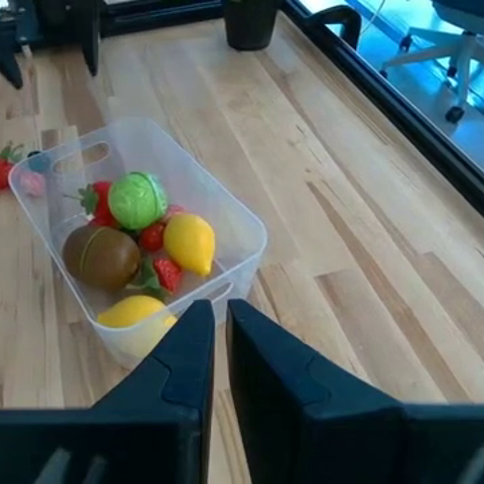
the yellow lemon located at column 190, row 234 grasp width - 39 millimetres
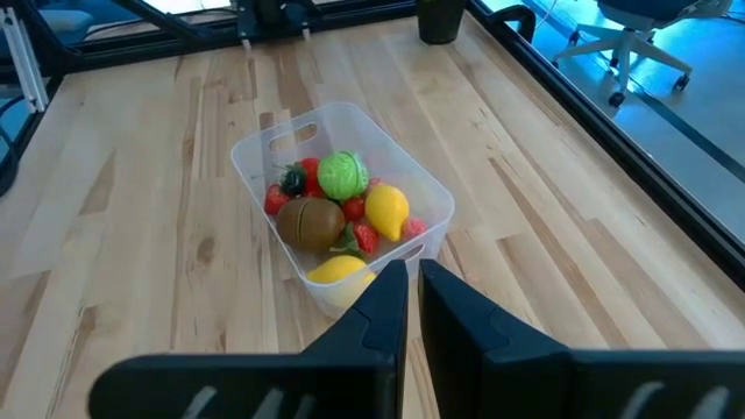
the produce located at column 387, row 204 grasp width - 38 millimetres
